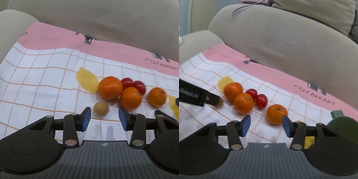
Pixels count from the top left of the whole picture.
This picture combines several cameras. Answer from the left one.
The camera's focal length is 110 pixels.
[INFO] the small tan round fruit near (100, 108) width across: 1.1 in
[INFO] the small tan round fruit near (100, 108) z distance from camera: 7.5 in
